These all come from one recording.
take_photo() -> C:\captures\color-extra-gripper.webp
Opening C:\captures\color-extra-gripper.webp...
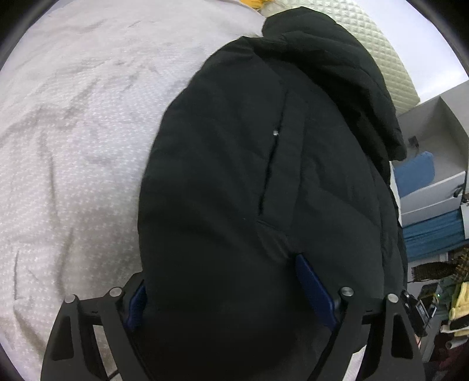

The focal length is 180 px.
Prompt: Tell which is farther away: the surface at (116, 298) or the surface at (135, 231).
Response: surface at (135, 231)

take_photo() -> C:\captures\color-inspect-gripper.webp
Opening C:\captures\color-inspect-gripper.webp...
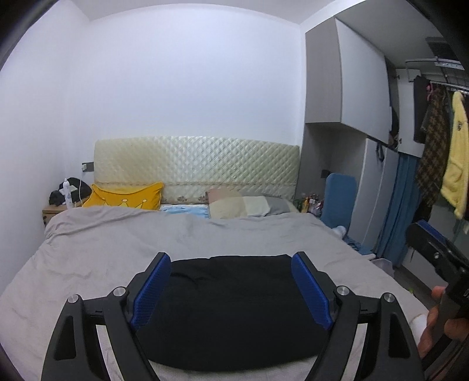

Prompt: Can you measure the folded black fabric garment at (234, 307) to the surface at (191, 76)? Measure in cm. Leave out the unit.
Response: 156.3

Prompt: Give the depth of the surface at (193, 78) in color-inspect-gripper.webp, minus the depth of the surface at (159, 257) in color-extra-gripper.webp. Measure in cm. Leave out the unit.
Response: 109.7

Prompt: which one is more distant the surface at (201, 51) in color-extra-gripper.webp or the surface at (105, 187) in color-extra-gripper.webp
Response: surface at (201, 51) in color-extra-gripper.webp

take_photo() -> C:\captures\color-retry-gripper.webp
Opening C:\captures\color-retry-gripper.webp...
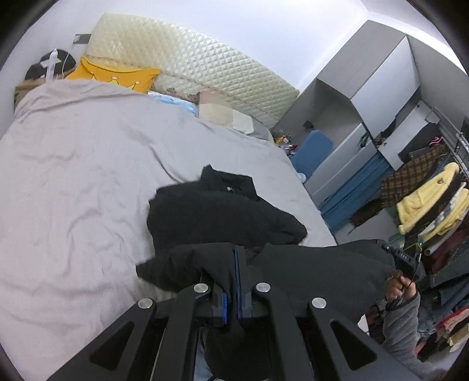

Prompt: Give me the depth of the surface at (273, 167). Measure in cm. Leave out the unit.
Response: 109.5

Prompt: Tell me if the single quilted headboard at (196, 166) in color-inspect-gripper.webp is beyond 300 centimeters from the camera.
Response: no

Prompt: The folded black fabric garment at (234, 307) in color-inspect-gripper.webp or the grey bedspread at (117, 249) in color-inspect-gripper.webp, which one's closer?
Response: folded black fabric garment

